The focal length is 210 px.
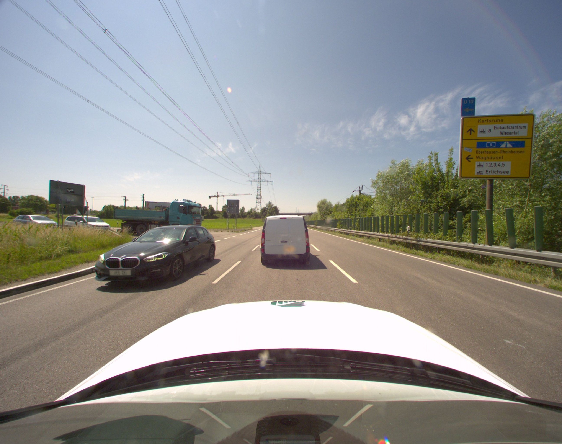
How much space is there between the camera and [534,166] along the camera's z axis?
9.82 m

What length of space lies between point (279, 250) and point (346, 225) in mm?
17946

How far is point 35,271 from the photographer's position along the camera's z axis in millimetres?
5665

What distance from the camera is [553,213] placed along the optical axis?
833 cm

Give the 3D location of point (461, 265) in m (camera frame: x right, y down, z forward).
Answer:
(5.95, 1.51, 7.10)

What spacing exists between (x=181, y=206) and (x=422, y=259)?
1879cm

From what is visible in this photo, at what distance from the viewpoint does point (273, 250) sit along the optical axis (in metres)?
7.19

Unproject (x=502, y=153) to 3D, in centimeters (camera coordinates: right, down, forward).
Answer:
(864, -265, 834)

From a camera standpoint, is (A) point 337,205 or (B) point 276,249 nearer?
(B) point 276,249

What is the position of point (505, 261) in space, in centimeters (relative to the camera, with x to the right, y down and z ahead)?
(707, 128, 675)

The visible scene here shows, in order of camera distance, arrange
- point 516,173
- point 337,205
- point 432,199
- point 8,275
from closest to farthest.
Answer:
point 8,275
point 516,173
point 432,199
point 337,205

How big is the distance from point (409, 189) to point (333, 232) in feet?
43.7

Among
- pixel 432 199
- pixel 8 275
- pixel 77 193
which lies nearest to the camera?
pixel 8 275

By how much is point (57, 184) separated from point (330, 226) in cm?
2895

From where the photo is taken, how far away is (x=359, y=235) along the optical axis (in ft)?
64.4

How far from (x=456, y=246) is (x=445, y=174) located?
6.76 meters

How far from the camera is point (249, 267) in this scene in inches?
277

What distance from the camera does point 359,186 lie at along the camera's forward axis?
47056mm

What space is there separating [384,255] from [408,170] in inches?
469

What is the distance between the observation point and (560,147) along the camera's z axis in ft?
25.5

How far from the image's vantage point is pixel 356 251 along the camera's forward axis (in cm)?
1080

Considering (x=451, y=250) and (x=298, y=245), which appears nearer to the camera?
(x=298, y=245)
